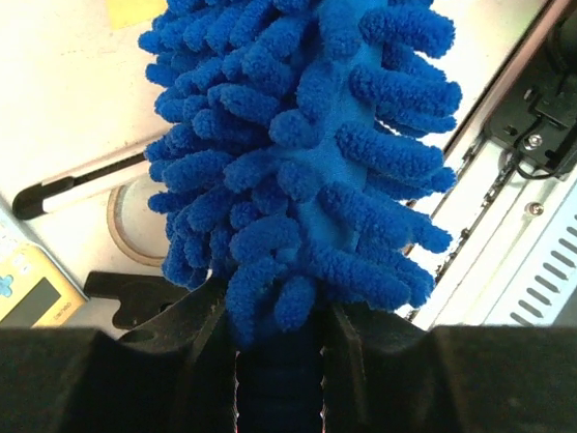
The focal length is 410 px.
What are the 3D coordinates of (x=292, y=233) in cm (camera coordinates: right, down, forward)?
(0.1, 0.4, 10.7)

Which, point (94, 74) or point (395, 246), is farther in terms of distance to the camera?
point (94, 74)

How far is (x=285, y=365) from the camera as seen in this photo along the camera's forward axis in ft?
0.350

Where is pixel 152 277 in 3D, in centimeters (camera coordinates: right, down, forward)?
(-10.7, 4.8, 32.0)

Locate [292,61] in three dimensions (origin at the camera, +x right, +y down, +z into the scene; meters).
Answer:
(0.001, -0.042, 0.110)

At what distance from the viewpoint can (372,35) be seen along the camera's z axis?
10.6 centimetres

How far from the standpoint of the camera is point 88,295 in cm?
32.2

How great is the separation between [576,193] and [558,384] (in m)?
0.336

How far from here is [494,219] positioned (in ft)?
1.014

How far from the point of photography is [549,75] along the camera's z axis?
1.022 ft

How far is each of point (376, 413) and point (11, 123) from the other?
0.410m

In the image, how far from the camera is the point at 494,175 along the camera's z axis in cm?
31.4

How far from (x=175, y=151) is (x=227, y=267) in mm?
41

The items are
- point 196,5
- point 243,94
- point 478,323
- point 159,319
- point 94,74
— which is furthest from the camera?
point 94,74

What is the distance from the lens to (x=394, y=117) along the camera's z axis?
0.123 m

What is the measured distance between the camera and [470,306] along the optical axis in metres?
0.300

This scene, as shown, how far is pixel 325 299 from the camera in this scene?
10.5cm

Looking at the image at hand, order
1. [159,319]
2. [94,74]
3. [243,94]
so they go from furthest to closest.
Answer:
[94,74] > [243,94] > [159,319]

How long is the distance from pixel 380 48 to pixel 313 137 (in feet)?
0.114

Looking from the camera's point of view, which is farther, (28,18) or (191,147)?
(28,18)

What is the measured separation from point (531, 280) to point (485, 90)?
15.3cm

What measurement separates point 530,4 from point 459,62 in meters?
0.078
